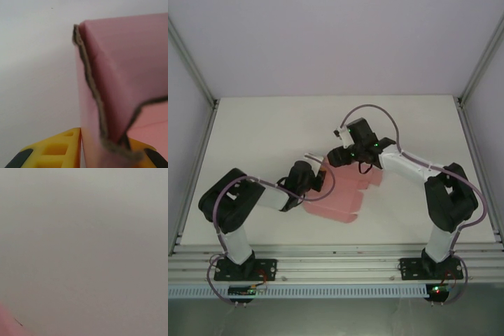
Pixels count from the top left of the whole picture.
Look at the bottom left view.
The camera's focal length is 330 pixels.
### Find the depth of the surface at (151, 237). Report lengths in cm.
21.8 cm

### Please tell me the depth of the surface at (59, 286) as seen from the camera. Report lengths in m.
0.220 m

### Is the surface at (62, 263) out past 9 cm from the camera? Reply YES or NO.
YES

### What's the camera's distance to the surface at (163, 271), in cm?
21.0 cm

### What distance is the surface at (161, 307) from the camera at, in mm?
203 mm

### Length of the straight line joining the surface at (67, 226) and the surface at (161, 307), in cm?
8.4 cm

